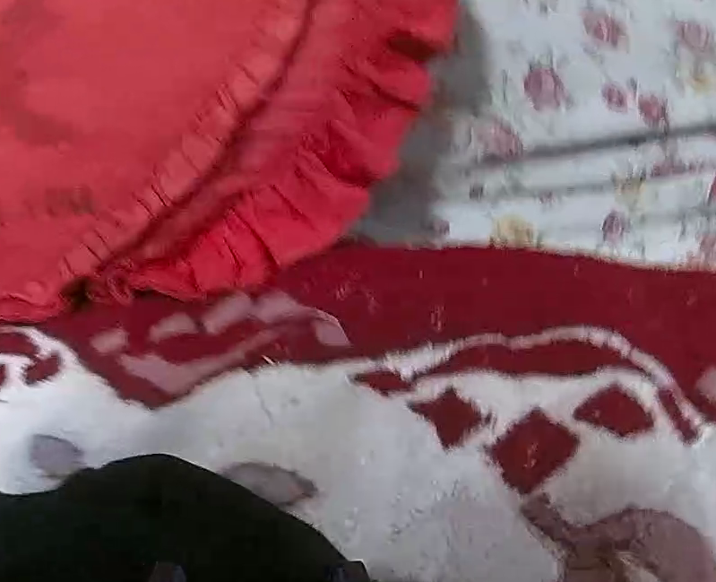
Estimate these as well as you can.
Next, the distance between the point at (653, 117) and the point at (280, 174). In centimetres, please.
22.3 centimetres
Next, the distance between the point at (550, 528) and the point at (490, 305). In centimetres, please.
11.1 centimetres
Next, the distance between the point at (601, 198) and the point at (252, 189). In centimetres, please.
20.3 centimetres
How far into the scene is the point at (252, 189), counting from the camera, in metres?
0.272 metres
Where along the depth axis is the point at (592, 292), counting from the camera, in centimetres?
23.2 centimetres
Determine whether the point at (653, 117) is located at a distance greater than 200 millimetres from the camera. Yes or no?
Yes
